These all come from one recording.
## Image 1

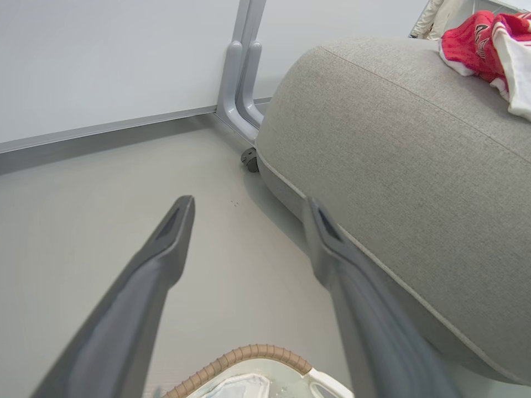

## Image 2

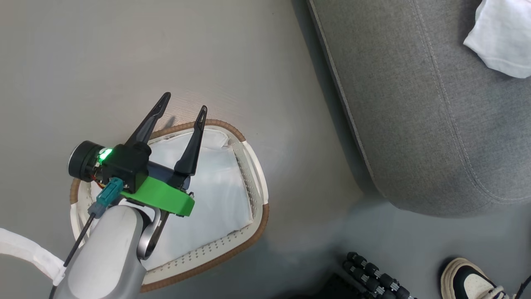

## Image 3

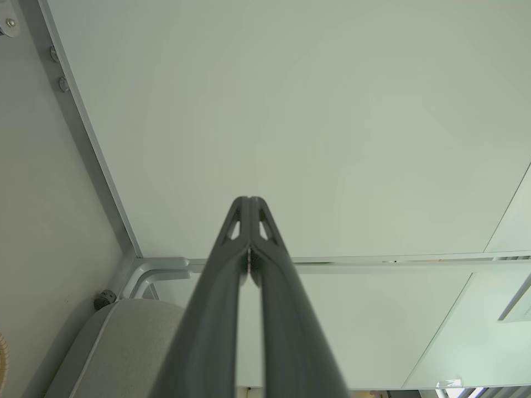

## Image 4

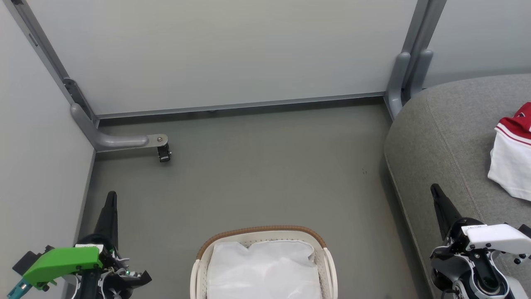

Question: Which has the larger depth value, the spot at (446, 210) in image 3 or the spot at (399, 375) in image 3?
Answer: The spot at (399, 375) in image 3

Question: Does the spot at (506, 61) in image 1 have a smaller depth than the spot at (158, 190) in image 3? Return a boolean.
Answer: True

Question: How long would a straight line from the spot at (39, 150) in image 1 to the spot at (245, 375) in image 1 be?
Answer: 56.3 cm

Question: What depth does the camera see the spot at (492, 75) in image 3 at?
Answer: 57.3 cm

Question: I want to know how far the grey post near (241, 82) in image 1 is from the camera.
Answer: 68.6 cm

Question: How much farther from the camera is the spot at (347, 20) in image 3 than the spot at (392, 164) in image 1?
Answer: 15.5 cm

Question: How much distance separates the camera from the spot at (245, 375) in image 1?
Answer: 26.6 cm

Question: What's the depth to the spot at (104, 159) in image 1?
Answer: 53.5 cm

